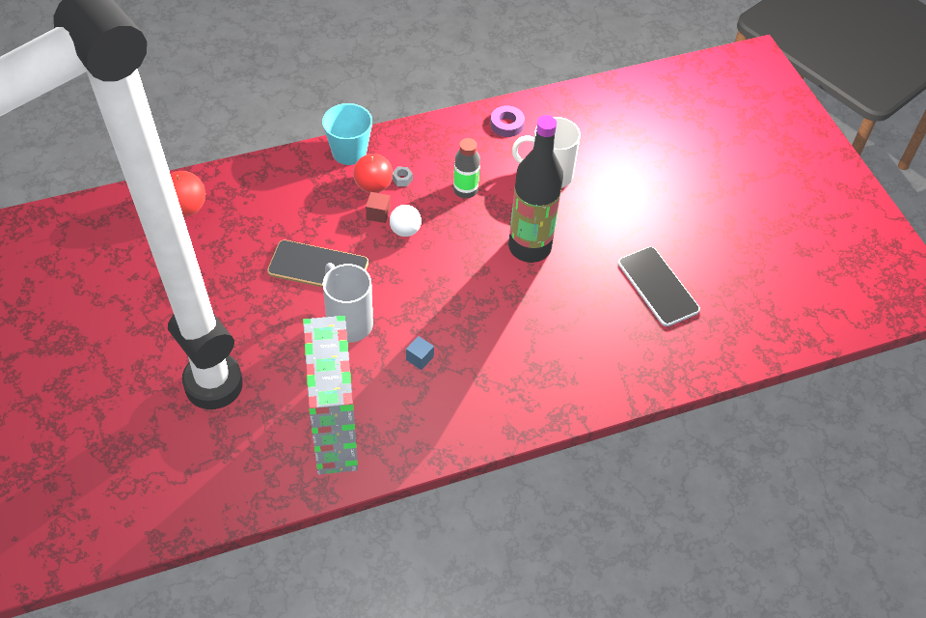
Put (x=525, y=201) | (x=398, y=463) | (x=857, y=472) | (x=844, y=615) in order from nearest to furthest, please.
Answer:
(x=398, y=463) → (x=525, y=201) → (x=844, y=615) → (x=857, y=472)

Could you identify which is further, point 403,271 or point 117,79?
point 403,271

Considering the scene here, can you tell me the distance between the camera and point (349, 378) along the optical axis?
162.0 centimetres

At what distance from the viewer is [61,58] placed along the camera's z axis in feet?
3.969

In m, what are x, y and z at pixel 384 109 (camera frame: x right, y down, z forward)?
(-0.218, -0.553, 3.217)

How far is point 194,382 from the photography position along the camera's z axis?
5.883 ft

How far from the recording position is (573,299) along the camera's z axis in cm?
195.8

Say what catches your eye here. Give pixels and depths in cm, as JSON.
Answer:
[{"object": "box", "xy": [330, 394], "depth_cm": 160.3}]

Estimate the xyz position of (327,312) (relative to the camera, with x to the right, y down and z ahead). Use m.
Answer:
(-0.216, 0.005, 1.852)

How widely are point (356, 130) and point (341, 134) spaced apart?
28 mm

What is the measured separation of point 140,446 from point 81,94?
5.719ft

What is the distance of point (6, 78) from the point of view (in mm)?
1213

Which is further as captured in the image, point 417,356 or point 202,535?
point 417,356

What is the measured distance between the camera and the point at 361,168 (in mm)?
2035

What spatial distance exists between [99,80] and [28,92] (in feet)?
0.243

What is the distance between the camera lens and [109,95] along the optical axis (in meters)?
1.267

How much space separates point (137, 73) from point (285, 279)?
2.343ft

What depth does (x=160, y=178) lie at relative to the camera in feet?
4.588
